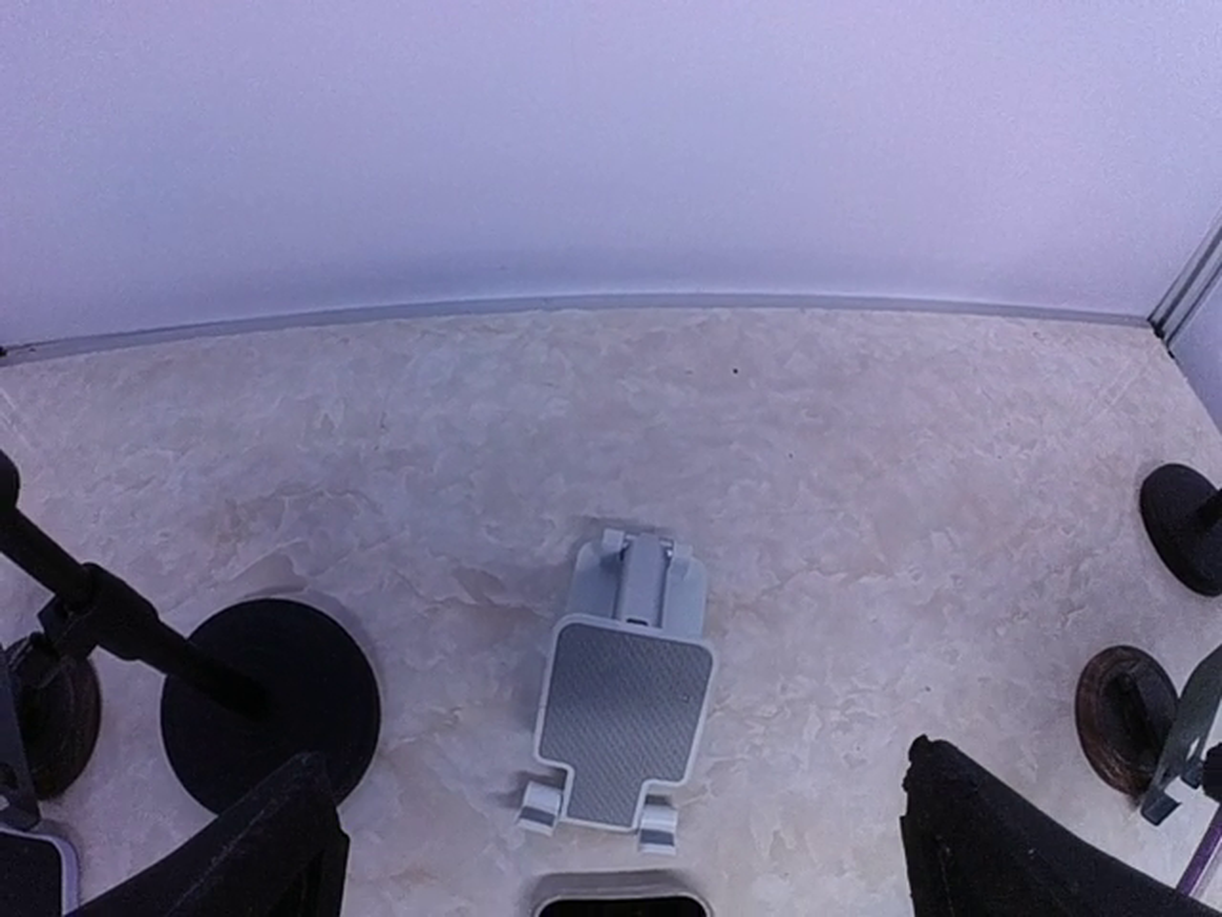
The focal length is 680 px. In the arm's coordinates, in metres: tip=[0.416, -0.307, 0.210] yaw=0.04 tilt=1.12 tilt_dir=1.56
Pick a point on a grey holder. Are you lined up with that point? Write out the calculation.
Grey holder: at (631, 667)
Spot straight below the gripper: (569, 868)
Offset right in the picture ≈ 0.020 m
Offset up in the picture ≈ 0.073 m
Picture right, in the arm's axes = (cos(yaw), sin(yaw)) = (cos(0.04), sin(0.04)) = (0.999, 0.040)
Picture up, in the arm's axes = (-sin(yaw), cos(yaw)) = (-0.040, 0.999)
Move = offset right * picture right + offset up * picture up = 0.020 * (0.999, 0.040) + 0.073 * (-0.040, 0.999) = (0.017, 0.074) m
New position = tip + move = (0.416, -0.307) + (0.017, 0.074) = (0.433, -0.233) m
Length of the move = sqrt(0.017^2 + 0.074^2) = 0.076 m
Lined up (within 0.02 m)? 0.076 >= 0.02, so no
